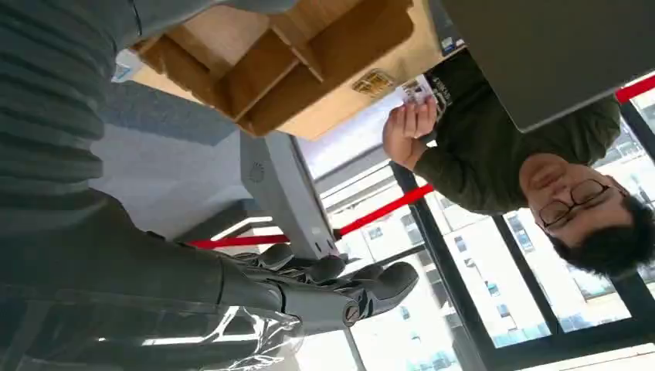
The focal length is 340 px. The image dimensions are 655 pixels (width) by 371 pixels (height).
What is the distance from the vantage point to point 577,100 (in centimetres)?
29.3

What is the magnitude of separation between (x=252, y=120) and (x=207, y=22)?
0.107 m

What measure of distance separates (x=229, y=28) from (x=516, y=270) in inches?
135.50

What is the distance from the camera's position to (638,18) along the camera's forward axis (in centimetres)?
27.5

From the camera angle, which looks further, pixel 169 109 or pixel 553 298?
pixel 553 298

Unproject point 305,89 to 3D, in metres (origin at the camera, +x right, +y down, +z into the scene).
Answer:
(-0.023, -0.102, 0.344)

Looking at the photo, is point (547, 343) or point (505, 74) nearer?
point (505, 74)

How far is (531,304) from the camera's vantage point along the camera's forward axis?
2986mm

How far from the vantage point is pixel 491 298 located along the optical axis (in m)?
3.141

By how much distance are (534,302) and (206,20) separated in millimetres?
3527

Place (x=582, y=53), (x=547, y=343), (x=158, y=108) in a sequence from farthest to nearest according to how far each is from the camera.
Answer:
1. (x=547, y=343)
2. (x=158, y=108)
3. (x=582, y=53)

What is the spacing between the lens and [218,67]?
34.9 centimetres

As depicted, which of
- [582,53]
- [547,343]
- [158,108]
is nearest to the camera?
[582,53]

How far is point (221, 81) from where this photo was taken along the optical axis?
361 mm

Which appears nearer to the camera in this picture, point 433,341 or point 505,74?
point 505,74

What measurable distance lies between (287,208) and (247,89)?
1.128 meters

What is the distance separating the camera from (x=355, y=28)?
1.060 feet

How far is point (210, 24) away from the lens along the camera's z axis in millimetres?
308

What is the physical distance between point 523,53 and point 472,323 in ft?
11.066

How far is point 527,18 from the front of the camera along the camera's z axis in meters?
0.315

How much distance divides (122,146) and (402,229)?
279.0cm

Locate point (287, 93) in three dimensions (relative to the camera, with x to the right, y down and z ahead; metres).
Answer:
(-0.043, -0.100, 0.354)

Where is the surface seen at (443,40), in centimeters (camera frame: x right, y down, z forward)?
(20.5, -26.1, 58.8)
